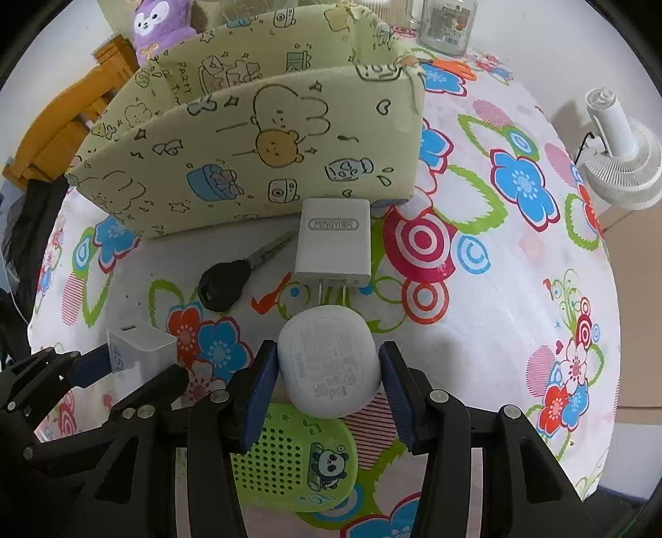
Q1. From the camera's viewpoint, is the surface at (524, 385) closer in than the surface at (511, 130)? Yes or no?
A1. yes

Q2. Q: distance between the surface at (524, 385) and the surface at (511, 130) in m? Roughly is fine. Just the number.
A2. 0.25

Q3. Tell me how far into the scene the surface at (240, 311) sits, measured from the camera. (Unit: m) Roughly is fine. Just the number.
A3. 0.15

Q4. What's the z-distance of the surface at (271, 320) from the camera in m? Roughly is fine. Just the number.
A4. 0.15

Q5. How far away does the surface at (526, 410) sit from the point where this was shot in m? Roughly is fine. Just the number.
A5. 0.12

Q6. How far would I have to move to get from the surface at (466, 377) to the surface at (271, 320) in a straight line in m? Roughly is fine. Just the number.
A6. 0.12

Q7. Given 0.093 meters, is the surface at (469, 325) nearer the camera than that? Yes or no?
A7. no

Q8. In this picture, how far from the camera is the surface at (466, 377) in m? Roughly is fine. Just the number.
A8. 0.13

